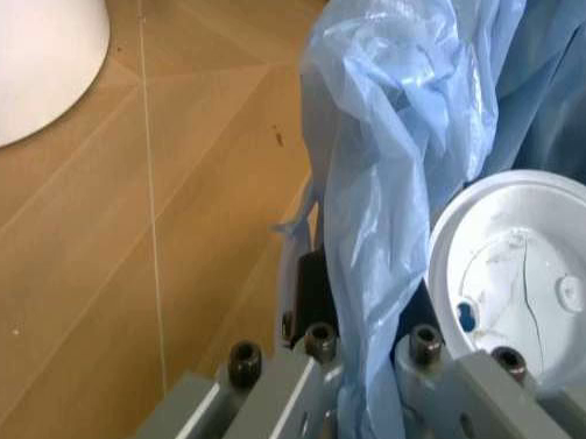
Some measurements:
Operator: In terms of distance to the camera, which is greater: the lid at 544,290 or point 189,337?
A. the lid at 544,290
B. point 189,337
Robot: B
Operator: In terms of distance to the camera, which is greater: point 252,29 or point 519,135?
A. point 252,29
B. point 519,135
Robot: A
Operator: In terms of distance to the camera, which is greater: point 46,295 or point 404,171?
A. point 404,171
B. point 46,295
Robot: B
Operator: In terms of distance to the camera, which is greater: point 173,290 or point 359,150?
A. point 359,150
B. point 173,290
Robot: B
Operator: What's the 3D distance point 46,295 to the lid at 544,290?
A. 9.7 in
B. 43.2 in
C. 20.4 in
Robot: C
